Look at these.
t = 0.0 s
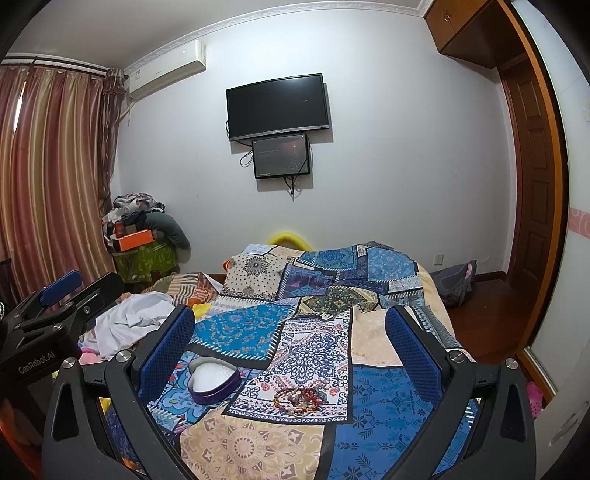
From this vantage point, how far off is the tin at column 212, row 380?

339 millimeters

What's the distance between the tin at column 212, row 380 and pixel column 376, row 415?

279 millimeters

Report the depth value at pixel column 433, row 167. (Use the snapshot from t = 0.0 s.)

1377 millimeters

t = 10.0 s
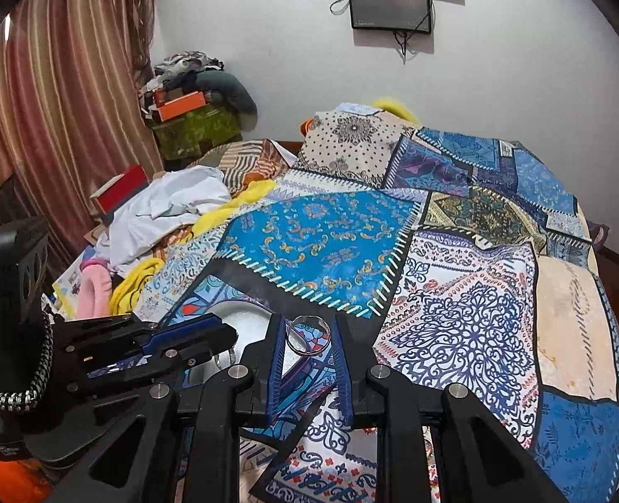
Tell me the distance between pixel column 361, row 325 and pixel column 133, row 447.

211 millimeters

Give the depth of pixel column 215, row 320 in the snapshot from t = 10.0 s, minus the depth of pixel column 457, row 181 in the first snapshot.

-1202 millimeters

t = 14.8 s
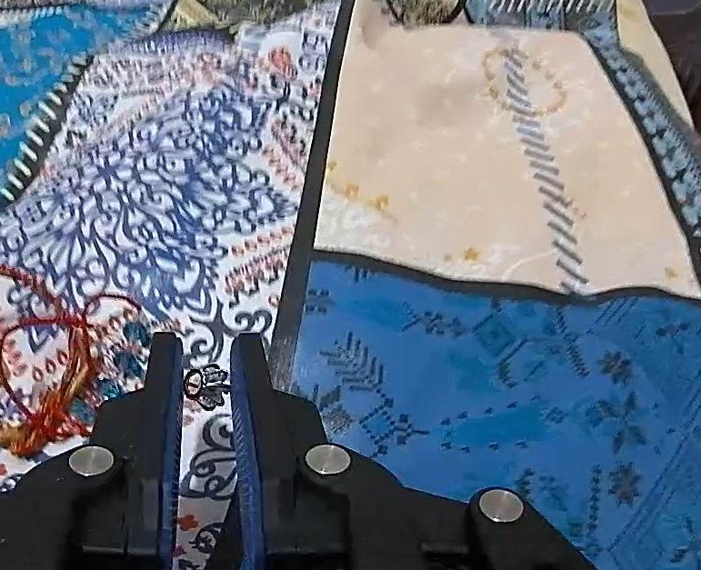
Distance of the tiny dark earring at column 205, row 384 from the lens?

155 millimeters

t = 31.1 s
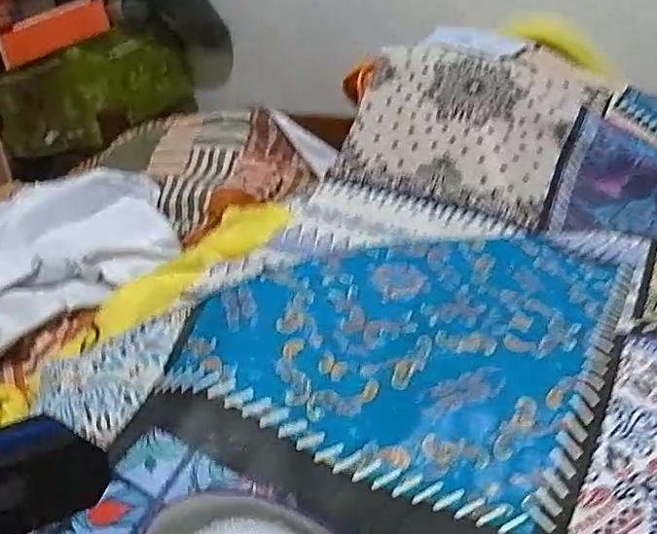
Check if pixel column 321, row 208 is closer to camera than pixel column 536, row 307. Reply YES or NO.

NO

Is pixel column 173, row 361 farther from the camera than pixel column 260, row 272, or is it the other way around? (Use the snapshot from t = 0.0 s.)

pixel column 260, row 272

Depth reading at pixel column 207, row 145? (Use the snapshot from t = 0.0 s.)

1627 millimeters

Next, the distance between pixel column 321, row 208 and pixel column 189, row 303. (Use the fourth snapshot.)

269 millimeters

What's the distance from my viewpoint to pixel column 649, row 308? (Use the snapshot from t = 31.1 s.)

361 millimeters

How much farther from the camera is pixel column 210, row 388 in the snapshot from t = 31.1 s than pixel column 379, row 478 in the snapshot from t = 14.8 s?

200 millimeters

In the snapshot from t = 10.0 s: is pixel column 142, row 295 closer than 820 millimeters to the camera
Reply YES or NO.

YES

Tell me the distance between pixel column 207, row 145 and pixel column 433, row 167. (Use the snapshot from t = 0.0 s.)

1761 millimeters

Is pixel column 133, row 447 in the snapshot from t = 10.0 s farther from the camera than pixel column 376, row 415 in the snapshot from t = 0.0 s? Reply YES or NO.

NO

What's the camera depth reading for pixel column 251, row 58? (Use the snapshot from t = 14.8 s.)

239 millimeters

